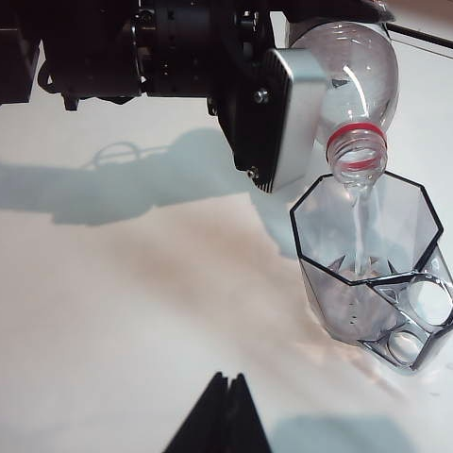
**Question:** What left-right shift would put the TCP in line with the bottle?
[a] 4.7 centimeters to the right [b] 4.7 centimeters to the left
**Answer:** [a] 4.7 centimeters to the right

**Question:** Question for the scene: gripper goes 9 centimeters ahead in its facing direction — is the bottle still beyond it?
[a] Yes [b] No
**Answer:** [a] Yes

**Question:** To point directly at the bottle, which way does the arm need to shift in the wrist camera view, upward or downward?
[a] down [b] up
**Answer:** [b] up

